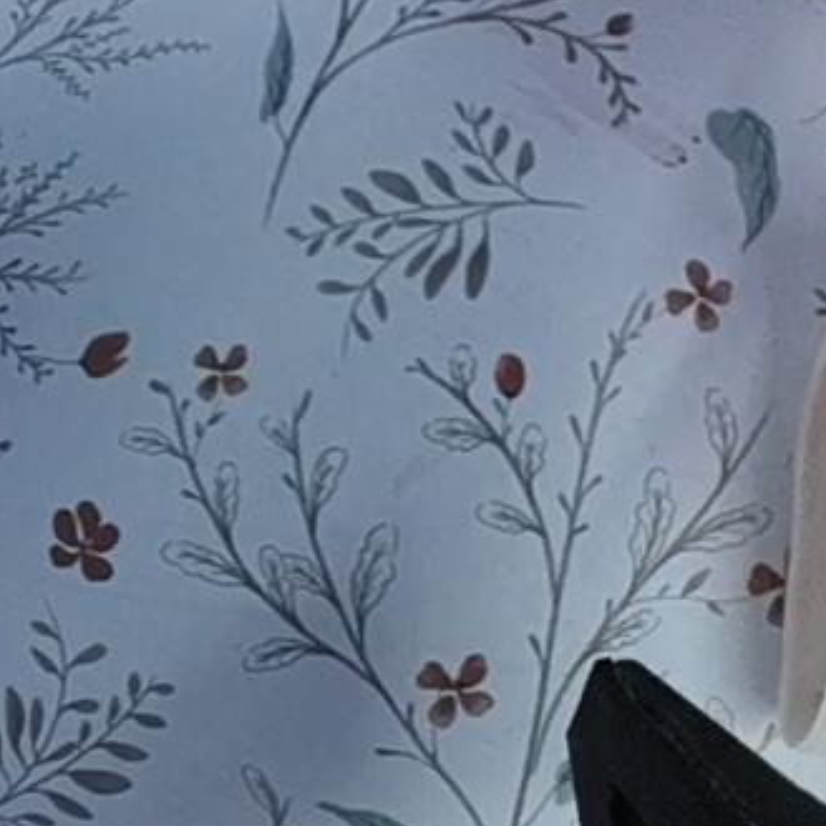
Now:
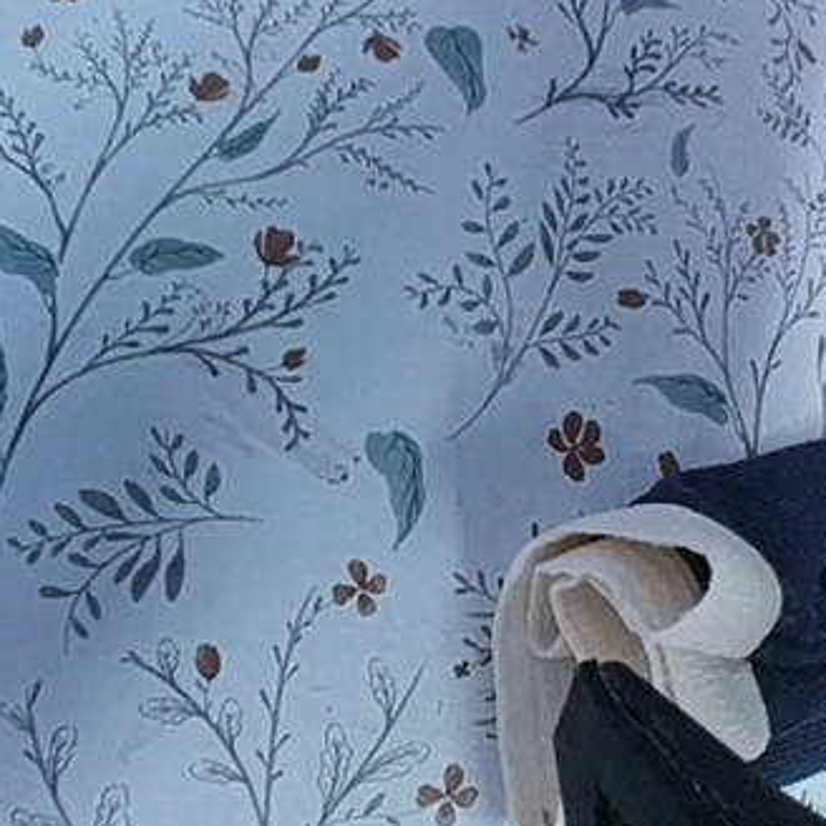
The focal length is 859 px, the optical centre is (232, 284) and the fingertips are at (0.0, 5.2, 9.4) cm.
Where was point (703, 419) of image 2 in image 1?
out of view
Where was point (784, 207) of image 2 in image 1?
out of view
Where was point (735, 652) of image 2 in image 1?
out of view
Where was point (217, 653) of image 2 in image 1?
[522, 366]
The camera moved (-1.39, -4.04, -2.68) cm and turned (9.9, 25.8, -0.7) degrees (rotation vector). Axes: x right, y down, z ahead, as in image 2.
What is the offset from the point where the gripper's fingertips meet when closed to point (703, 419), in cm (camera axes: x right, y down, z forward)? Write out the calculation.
In image 1: out of view, so can't triangulate
Depth by eye ≈ 21.2 cm
Right of the camera ≈ 13.1 cm
Down from the camera ≈ 3.7 cm
Offset = (right, down, depth) − fingertips = (13.1, 3.7, 21.2) − (0.0, 5.2, 9.4) = (13.1, -1.5, 11.8) cm
Between the fingers? no
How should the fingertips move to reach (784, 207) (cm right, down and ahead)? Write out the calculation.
In image 1: out of view, so can't triangulate
Depth by eye ≈ 24.5 cm
Right of the camera ≈ 18.4 cm
Down from the camera ≈ -2.6 cm
Offset = (right, down, depth) − fingertips = (18.4, -2.6, 24.5) − (0.0, 5.2, 9.4) = (18.4, -7.8, 15.1) cm
Between the fingers? no
